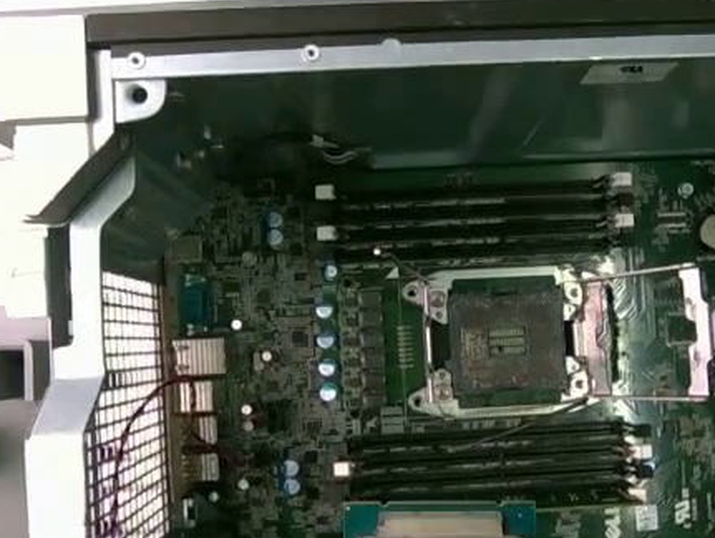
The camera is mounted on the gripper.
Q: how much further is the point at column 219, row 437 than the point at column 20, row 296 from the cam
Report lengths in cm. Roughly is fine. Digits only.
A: 12
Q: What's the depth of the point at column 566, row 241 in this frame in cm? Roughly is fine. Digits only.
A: 33
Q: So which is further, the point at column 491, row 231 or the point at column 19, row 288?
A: point at column 491, row 231
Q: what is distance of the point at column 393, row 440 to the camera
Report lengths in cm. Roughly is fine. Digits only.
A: 32
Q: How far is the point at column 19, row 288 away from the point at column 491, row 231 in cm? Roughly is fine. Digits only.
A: 22
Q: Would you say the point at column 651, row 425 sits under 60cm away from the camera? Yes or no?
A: Yes.
